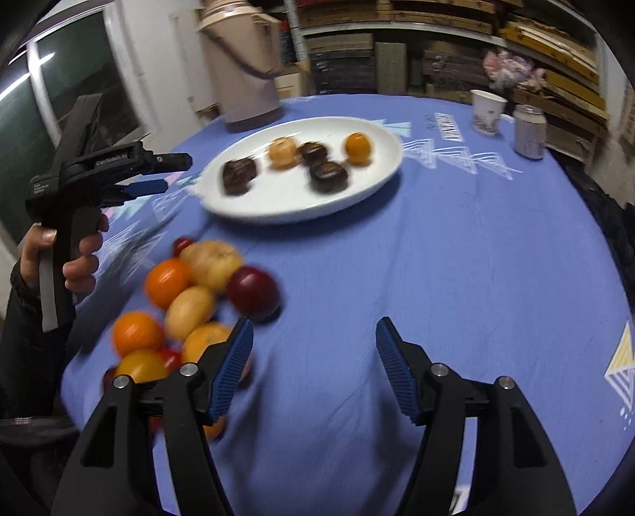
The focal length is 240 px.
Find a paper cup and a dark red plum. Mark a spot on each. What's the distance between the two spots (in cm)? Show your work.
Paper cup: pixel (487, 112), depth ≈ 30.5 cm
Dark red plum: pixel (253, 293), depth ≈ 15.6 cm
Offset in the image plane ≈ 47.5 cm
Depth offset = 30.5 - 15.6 = 14.9 cm
Distance = sqrt(offset in the image plane^2 + depth offset^2) = sqrt(47.5^2 + 14.9^2) = 49.8 cm
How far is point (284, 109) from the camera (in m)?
0.552
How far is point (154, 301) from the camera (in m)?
0.167
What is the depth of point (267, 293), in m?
0.159
